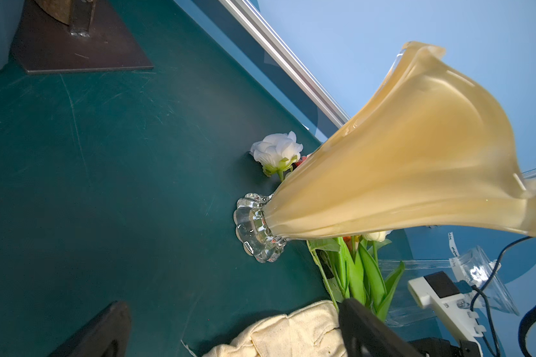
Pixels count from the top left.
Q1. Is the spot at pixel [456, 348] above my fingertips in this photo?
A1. no

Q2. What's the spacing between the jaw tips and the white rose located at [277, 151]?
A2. around 0.232 m

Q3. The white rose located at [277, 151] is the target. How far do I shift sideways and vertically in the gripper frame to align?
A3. 0.057 m to the right; 0.020 m down

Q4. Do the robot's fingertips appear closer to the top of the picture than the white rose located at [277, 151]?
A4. no

